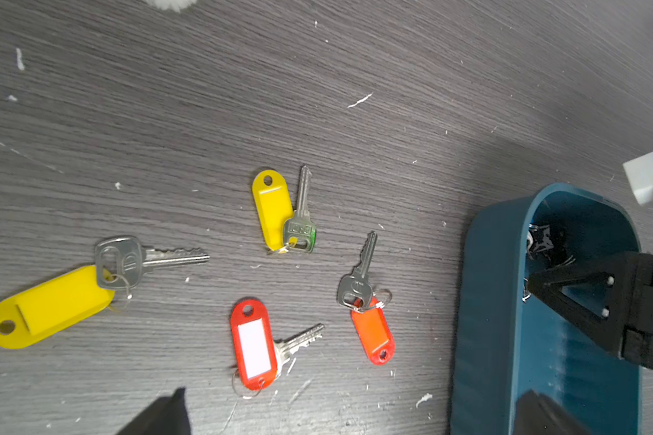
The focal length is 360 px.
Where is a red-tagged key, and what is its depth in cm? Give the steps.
Pixel: (369, 323)
Edge pixels: (366, 311), (384, 363)
Size in the image = √((384 - 366)² + (363 - 311)²) = 55 px
Physical size ≈ 3.9 cm
Distance = focal length × physical size / size in the image = 360 × 3.9 / 55 = 25.5 cm
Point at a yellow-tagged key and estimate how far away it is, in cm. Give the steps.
Pixel: (35, 313)
Edge pixels: (39, 285), (59, 330)
Size in the image = √((59 - 39)² + (330 - 285)²) = 49 px
Physical size ≈ 2.2 cm
Distance = focal length × physical size / size in the image = 360 × 2.2 / 49 = 16.2 cm
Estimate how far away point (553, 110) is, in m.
0.37
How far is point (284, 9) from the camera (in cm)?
23.9
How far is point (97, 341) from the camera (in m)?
0.18
